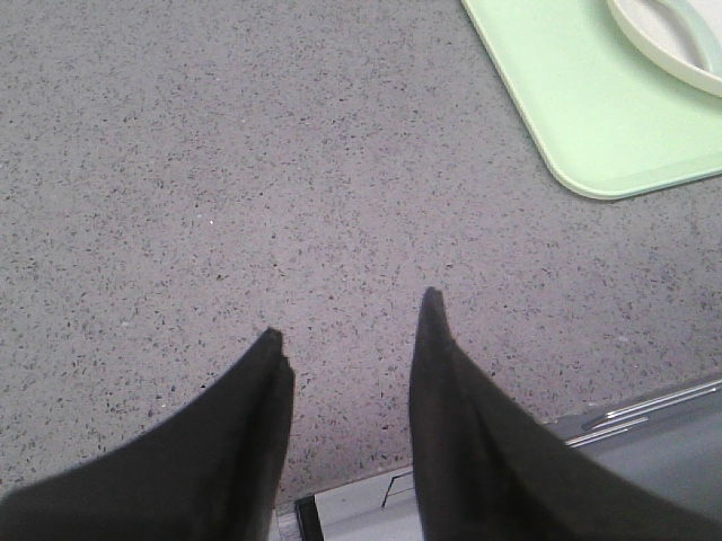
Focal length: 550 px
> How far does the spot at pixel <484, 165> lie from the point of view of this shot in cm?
35.9 centimetres
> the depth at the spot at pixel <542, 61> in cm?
39.8 centimetres
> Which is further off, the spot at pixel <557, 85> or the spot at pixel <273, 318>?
the spot at pixel <557, 85>
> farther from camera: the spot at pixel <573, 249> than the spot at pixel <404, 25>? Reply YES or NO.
NO
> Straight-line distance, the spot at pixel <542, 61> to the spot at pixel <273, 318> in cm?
26.3 centimetres
